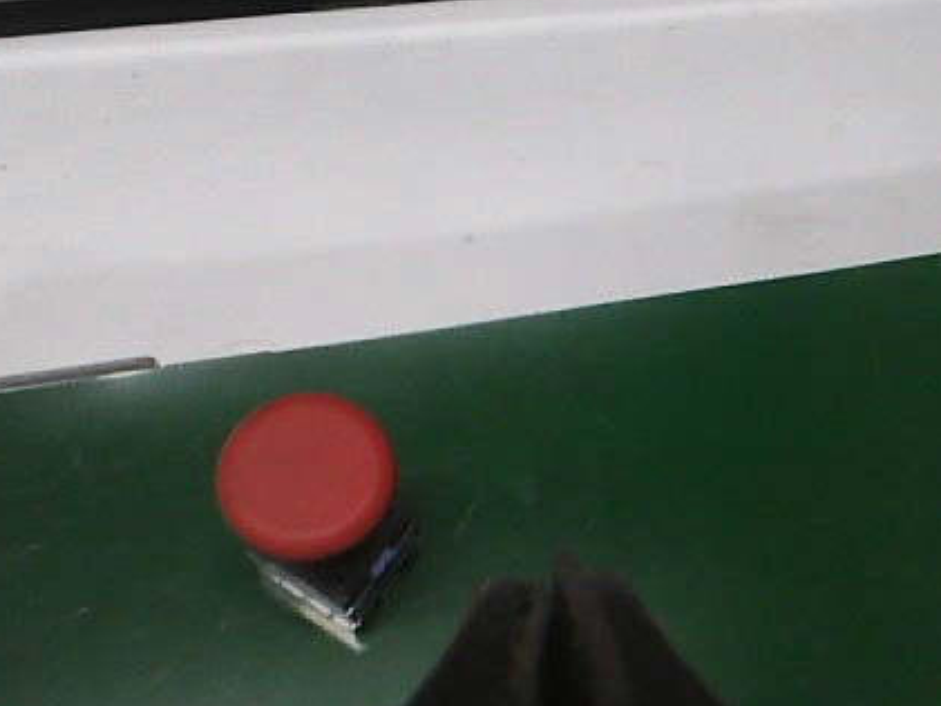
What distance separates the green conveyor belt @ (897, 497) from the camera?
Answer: 0.324 m.
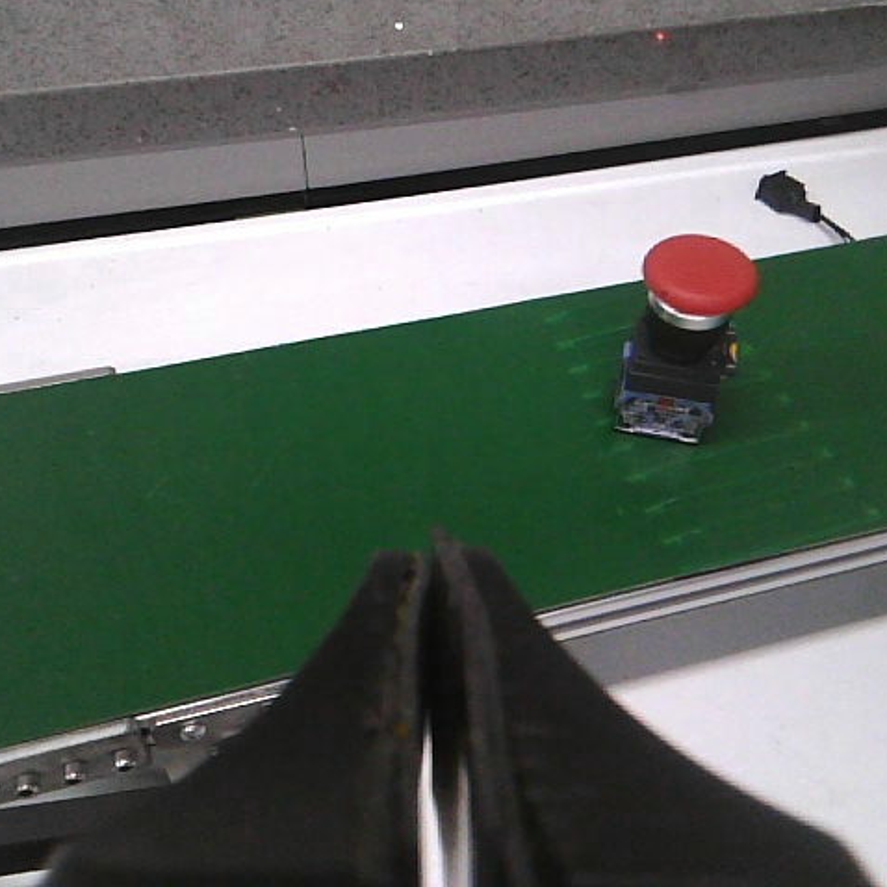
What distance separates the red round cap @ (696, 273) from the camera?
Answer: 0.303 m.
